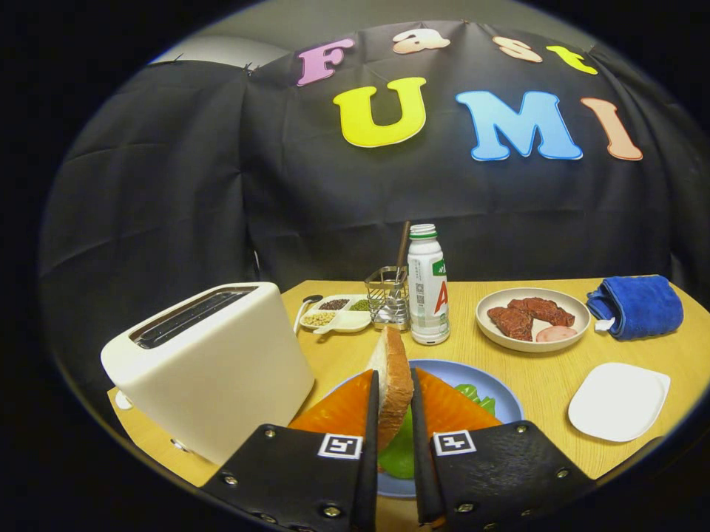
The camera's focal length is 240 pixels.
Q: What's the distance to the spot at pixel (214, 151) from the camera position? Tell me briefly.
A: It's 745 mm away.
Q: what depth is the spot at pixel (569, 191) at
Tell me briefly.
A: Estimated at 440 mm.
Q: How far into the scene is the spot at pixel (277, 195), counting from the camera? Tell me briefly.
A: About 831 mm.
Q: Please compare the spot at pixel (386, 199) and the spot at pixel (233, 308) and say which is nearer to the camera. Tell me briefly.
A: The spot at pixel (233, 308).
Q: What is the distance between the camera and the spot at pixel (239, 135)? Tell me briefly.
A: Estimated at 824 mm.
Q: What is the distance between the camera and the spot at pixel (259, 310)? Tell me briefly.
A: Somewhere near 220 mm.
